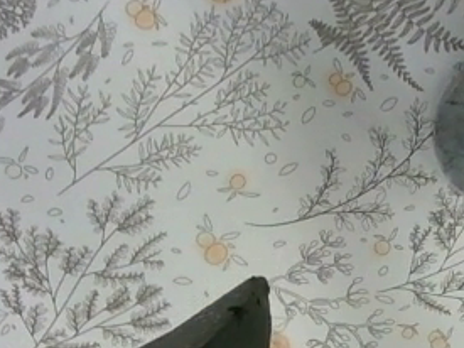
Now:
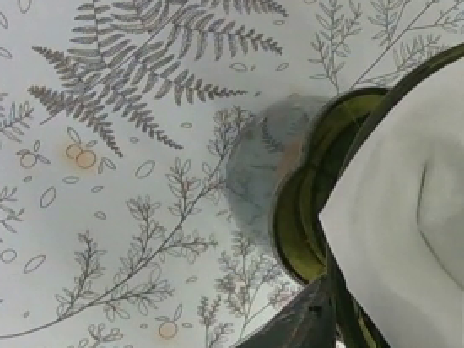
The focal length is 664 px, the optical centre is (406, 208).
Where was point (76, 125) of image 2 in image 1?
[341, 57]
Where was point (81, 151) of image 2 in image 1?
[341, 80]
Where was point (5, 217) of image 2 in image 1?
[274, 125]
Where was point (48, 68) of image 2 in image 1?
[327, 5]
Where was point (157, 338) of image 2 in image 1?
[372, 253]
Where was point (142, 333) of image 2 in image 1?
[361, 246]
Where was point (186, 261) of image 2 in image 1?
[408, 190]
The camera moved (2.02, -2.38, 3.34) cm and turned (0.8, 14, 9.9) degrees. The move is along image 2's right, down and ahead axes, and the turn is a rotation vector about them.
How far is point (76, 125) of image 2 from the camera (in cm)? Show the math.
Match in image 1: (341, 57)
Lens distortion: small
With the camera's turn undone = (341, 57) rotated by (-0.8, -14, -9.9) degrees = (145, 87)
Shift in x = 145 - 76 = 69 px
Pixels from centre = 145 - 406 = -261 px
Depth = (focal length × move right - pixels from centre × move ahead) / shift = (664 × 2.02 - (-261) × 3.34) / 69 = (1341.28 - (-871.74)) / 69 = 2213.02 / 69 = 32.1 cm
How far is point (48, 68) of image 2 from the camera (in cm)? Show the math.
Match in image 1: (327, 5)
Lens distortion: too large to triangulate
Estimated depth ≈ 30.3 cm
